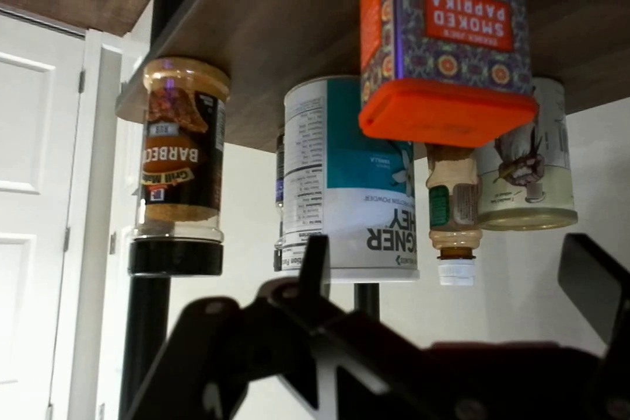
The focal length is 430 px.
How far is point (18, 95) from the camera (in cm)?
196.0
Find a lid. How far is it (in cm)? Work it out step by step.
Pixel: (448, 113)
Edges: (365, 105), (527, 122)
Size in pixels = sqrt((527 - 365)^2 + (122 - 105)^2) = 163 px
Actual size ≈ 6.7 cm
Distance = focal length * actual size / size in pixels = 430 * 6.7 / 163 = 17.7 cm
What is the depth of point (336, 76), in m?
0.294
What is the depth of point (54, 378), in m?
1.876
